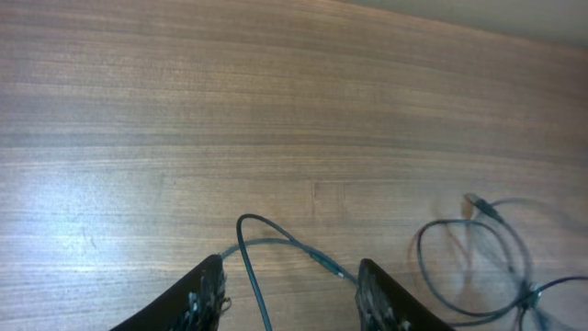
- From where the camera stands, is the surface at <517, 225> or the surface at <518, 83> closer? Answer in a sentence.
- I'd say the surface at <517, 225>.
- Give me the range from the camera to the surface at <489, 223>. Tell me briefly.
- Maybe 38.9cm.
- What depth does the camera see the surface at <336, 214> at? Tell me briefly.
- 34.3cm or so.
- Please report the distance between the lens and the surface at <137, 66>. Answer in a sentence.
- The surface at <137, 66> sits about 34.0cm away.
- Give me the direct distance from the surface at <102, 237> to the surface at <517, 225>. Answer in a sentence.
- That's roughly 50.0cm.
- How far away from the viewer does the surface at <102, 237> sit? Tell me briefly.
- Roughly 28.1cm.
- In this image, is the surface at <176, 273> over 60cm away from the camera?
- no
